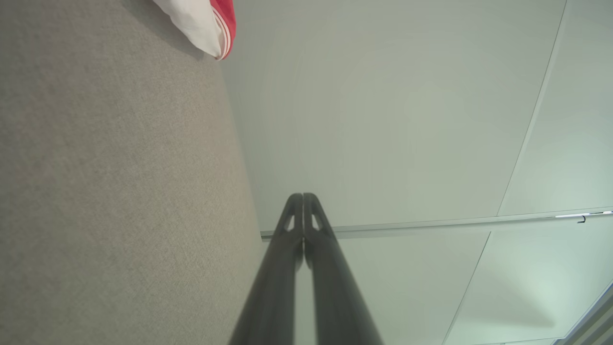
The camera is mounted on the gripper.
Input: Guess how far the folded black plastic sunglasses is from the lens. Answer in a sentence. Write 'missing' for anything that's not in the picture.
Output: missing
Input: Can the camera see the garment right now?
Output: Yes.
